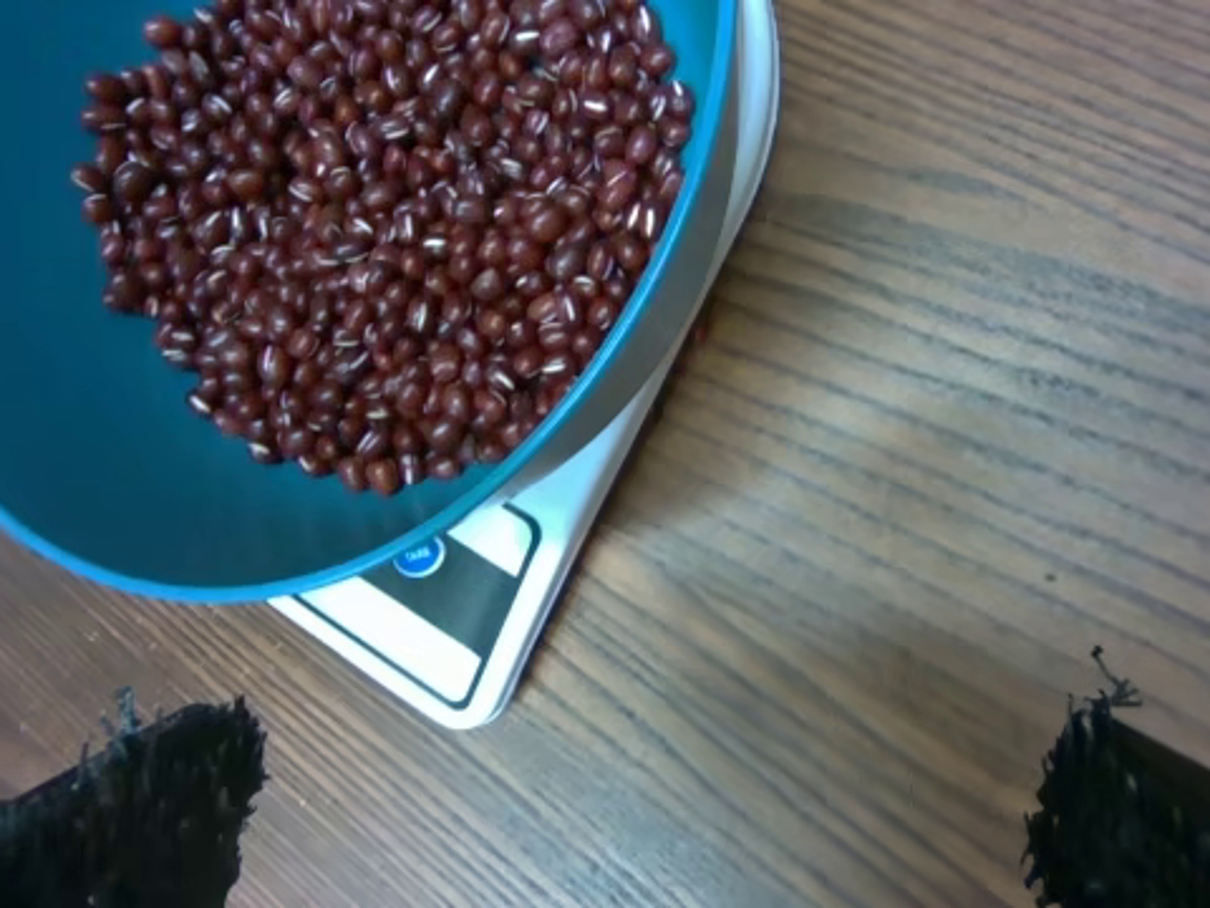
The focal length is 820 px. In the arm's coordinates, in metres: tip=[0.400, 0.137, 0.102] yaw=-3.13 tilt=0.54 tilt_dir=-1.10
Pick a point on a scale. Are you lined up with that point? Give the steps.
Scale: pixel (432, 621)
Spot straight below the gripper: (774, 615)
Offset right in the picture: about -0.085 m
Offset up in the picture: about -0.003 m
Picture right, in the arm's axes = (cos(yaw), sin(yaw)) = (cos(-3.13), sin(-3.13)) = (-1.000, -0.012)
Picture up, in the arm's axes = (-sin(yaw), cos(yaw)) = (0.012, -1.000)
Move = offset right * picture right + offset up * picture up = -0.085 * (-1.000, -0.012) + (-0.003) * (0.012, -1.000) = (0.085, 0.004) m
Goal = tip + move = (0.400, 0.137) + (0.085, 0.004) = (0.485, 0.141) m
Length of the move = sqrt(0.085^2 + 0.004^2) = 0.085 m
Lined up (within 0.02 m)? 0.085 >= 0.02, so no
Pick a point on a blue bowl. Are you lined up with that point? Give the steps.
Blue bowl: pixel (41, 389)
Spot straight below the gripper: (774, 615)
Offset right in the picture: about -0.134 m
Offset up in the picture: about 0.050 m
Picture right, in the arm's axes = (cos(yaw), sin(yaw)) = (cos(-3.13), sin(-3.13)) = (-1.000, -0.012)
Picture up, in the arm's axes = (-sin(yaw), cos(yaw)) = (0.012, -1.000)
Move = offset right * picture right + offset up * picture up = -0.134 * (-1.000, -0.012) + 0.050 * (0.012, -1.000) = (0.135, -0.048) m
Goal = tip + move = (0.400, 0.137) + (0.135, -0.048) = (0.535, 0.089) m
Length of the move = sqrt(0.135^2 + (-0.048)^2) = 0.143 m
Lined up (within 0.02 m)? 0.143 >= 0.02, so no
